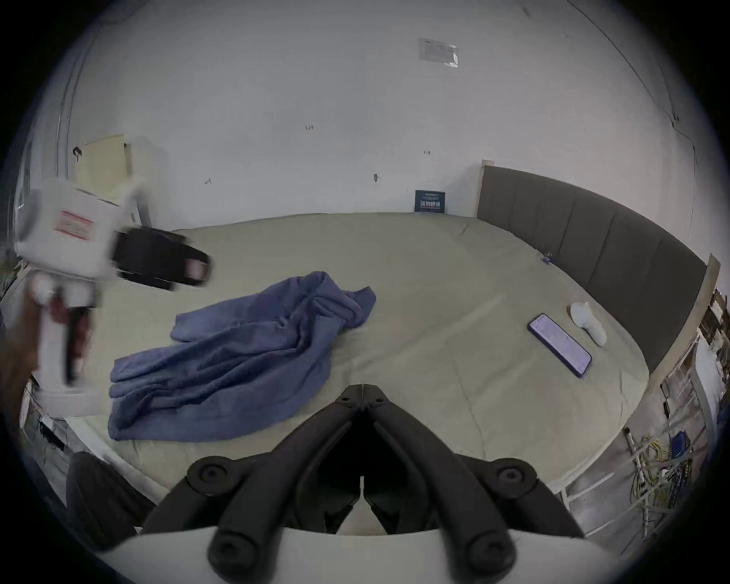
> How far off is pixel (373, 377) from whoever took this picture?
28.9 centimetres
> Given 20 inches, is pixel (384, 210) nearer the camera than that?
no
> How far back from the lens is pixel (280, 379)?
25.1 centimetres
